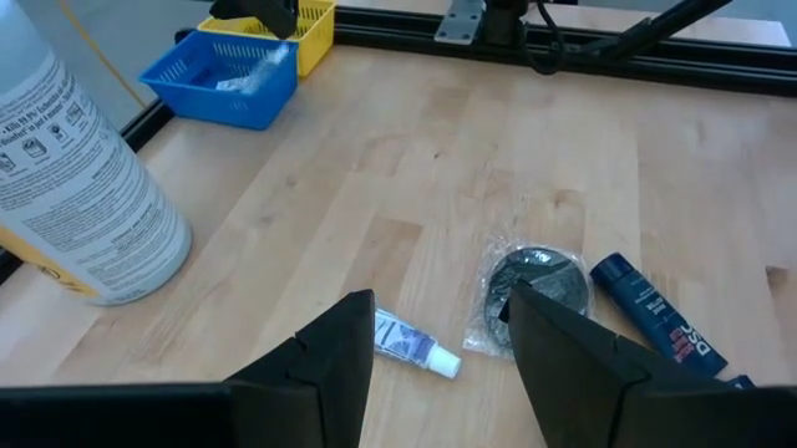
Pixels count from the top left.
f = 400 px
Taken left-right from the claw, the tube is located 4 mm to the left.
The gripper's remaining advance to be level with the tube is 146 mm.
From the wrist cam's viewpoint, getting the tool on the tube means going down.
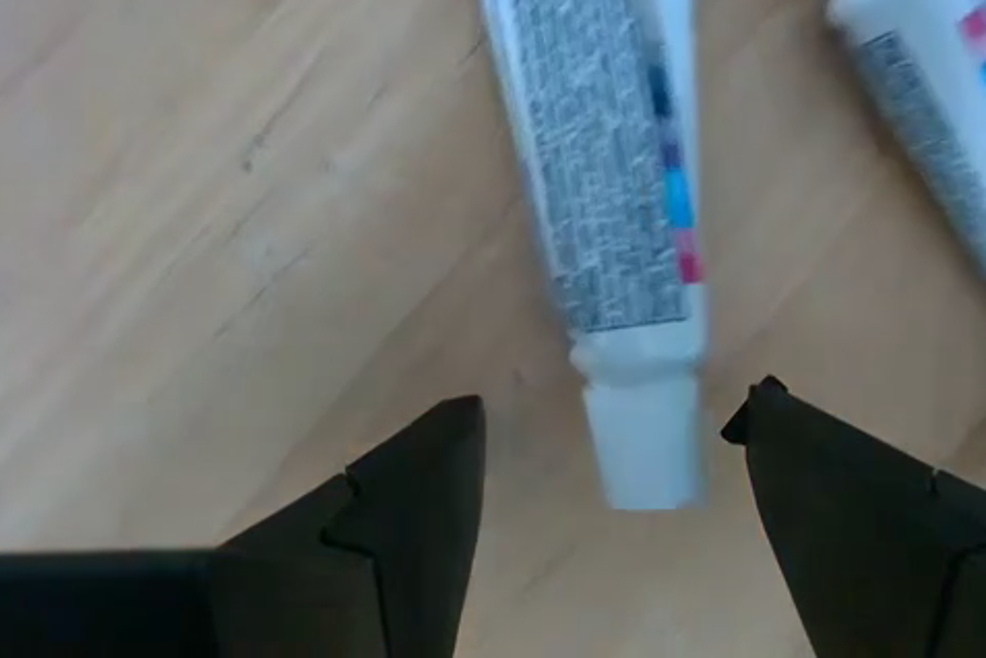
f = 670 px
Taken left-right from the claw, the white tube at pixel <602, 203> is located 3 mm to the left.
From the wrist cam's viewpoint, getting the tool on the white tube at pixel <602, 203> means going up.
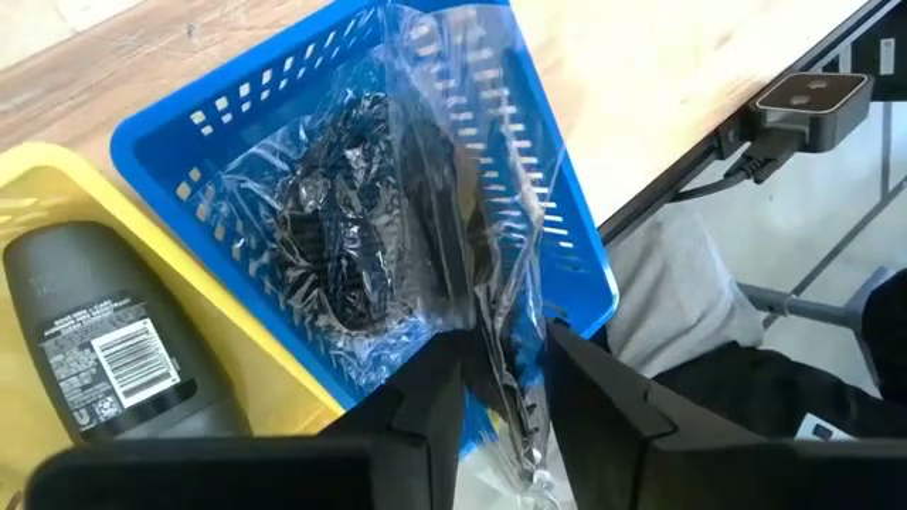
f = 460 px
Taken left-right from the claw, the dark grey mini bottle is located 110 mm to the left.
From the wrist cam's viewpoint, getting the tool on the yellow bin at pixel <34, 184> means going up.
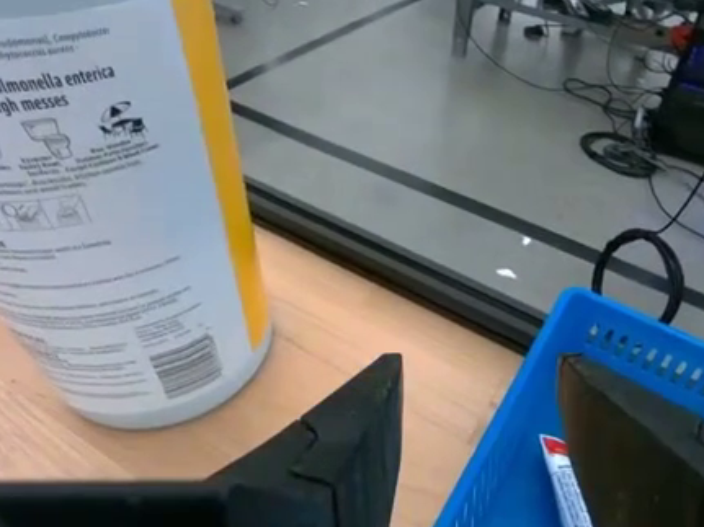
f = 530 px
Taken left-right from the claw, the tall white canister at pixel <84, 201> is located 112 mm to the left.
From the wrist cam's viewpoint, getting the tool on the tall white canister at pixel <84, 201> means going up.
